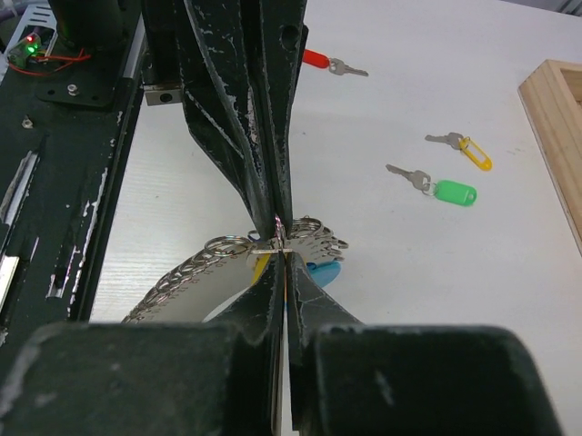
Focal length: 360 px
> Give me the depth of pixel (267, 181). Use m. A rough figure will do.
Pixel (267, 181) sits about 0.14 m away.
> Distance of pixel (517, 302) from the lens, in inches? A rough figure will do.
It's about 14 in away.
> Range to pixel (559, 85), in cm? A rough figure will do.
Its depth is about 44 cm.
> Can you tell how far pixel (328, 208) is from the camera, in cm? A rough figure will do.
Pixel (328, 208) sits about 36 cm away.
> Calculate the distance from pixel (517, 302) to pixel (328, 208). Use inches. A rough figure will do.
About 8 in apart.
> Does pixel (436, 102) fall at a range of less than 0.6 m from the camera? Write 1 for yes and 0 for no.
1
